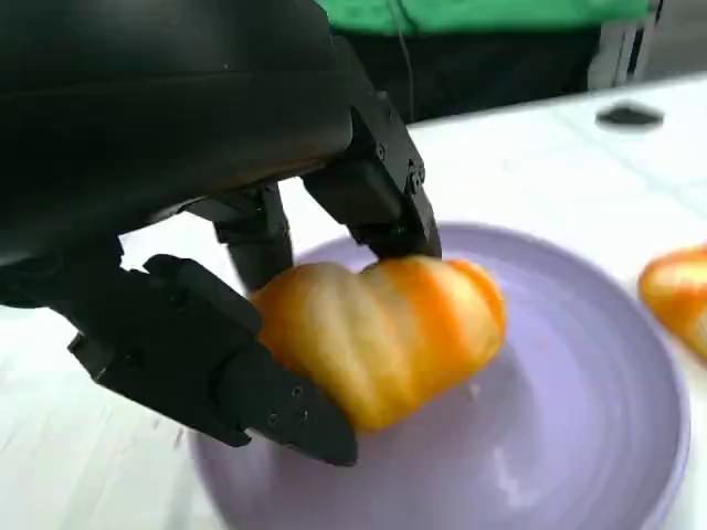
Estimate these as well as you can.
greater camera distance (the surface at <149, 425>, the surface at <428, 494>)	the surface at <149, 425>
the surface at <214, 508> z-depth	14 cm
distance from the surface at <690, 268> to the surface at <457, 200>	17 cm
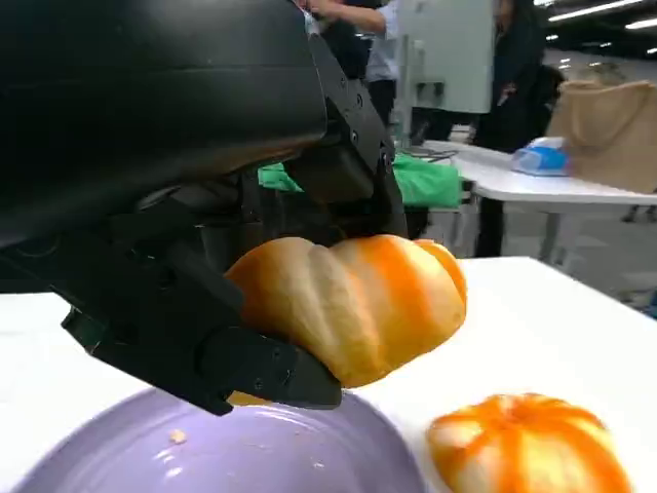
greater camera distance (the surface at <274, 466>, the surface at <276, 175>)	the surface at <276, 175>
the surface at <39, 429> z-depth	25 cm
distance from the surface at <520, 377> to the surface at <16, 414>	37 cm
